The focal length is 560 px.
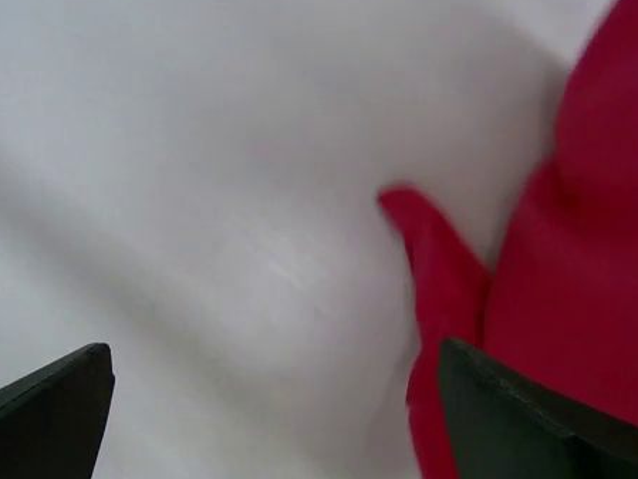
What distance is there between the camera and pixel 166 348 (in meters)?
0.340

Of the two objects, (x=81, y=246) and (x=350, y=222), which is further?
(x=350, y=222)

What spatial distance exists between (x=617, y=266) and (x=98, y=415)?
243 mm

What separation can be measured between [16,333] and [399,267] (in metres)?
0.243

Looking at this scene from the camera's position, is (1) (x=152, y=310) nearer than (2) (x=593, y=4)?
Yes

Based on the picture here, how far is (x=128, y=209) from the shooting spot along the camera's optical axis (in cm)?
35.0

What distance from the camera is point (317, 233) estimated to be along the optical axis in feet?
1.214

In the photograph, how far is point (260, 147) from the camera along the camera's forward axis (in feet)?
1.225

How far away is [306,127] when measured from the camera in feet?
1.252

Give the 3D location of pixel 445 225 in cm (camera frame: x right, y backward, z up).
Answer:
(8.2, -37.2, 0.9)

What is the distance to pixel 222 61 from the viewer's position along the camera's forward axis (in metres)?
0.379

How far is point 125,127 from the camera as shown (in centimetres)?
35.9

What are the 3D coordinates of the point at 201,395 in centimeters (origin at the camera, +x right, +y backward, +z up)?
(-7.3, -33.8, -9.6)

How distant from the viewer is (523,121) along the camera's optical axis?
0.412 meters

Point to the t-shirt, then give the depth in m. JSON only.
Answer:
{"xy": [633, 248], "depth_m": 0.267}

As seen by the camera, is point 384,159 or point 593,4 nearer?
point 384,159

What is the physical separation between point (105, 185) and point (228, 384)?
0.481 feet
